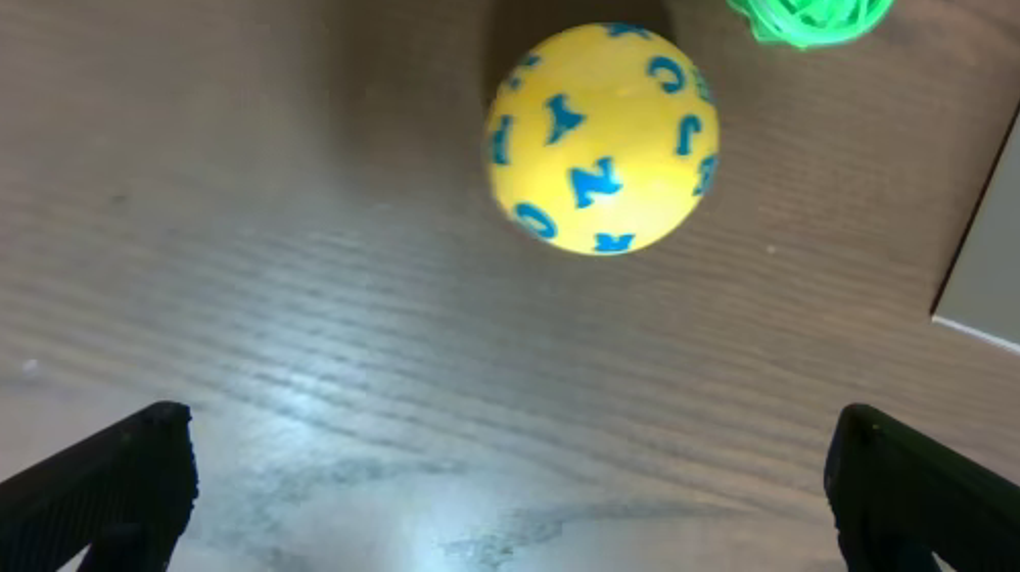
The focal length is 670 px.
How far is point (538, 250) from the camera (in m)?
0.231
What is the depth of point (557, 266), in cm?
23.2
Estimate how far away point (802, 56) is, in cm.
23.5
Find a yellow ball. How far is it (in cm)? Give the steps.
Pixel: (604, 121)
Opposite edges: (528, 229), (677, 50)
Apparent size = √((677 - 528)² + (229 - 50)²) = 233 px
Real size ≈ 6.2 cm
Distance = focal length × real size / apparent size = 670 × 6.2 / 233 = 17.8 cm
